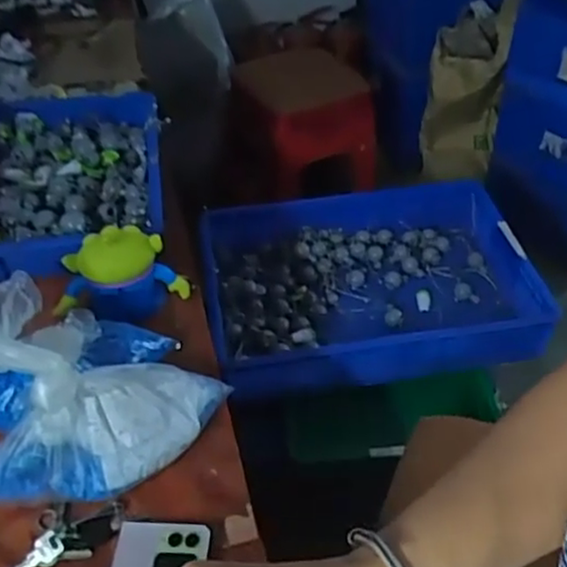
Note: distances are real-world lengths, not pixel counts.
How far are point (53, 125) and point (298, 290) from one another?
1.928 feet

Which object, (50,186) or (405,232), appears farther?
(405,232)

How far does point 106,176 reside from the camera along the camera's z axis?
1.16 meters

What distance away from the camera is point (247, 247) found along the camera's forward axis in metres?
1.54

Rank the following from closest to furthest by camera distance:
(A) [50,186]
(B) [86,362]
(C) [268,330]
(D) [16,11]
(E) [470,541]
(E) [470,541], (B) [86,362], (A) [50,186], (C) [268,330], (D) [16,11]

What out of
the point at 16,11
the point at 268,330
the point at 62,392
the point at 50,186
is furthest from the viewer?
the point at 16,11

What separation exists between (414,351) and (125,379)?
0.63 metres

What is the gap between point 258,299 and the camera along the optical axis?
1392 mm

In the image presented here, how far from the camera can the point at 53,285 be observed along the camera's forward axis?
37.05 inches

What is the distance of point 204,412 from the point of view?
2.506 ft

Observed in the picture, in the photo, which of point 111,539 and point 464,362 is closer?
point 111,539

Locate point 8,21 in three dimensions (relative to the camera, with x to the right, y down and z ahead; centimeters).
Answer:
(-92.1, -87.8, 223.2)

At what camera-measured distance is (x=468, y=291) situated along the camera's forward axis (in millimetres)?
1394

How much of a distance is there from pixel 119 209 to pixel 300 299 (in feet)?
1.47

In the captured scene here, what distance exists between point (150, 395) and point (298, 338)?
0.62 meters

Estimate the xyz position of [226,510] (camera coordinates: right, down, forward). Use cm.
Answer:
(-5.9, 23.4, 70.0)

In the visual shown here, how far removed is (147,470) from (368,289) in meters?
0.80

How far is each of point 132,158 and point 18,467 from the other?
25.02 inches

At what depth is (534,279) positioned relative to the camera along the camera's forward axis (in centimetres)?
127.1

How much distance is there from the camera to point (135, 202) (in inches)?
42.54

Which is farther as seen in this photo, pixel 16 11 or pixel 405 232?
pixel 16 11

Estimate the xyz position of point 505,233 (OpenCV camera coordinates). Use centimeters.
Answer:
(47.5, -10.8, 140.4)

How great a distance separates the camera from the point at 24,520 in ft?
2.33
